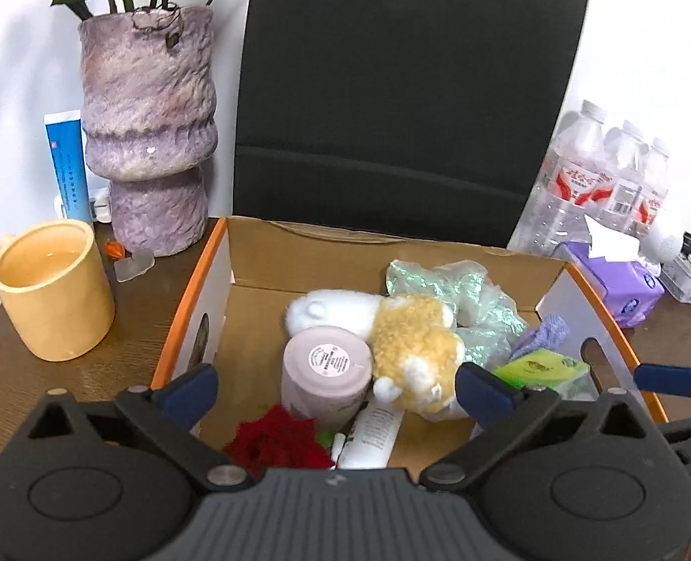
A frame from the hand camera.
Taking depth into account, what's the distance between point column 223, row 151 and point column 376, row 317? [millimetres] roughly 259 mm
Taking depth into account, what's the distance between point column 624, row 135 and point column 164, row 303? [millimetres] roughly 550 mm
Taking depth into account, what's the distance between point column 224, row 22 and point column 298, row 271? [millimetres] roughly 261 mm
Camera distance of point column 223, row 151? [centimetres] roughly 37.5 cm
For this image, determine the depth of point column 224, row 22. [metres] roughly 0.292 m
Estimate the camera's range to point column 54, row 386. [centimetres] roughly 21.2 cm
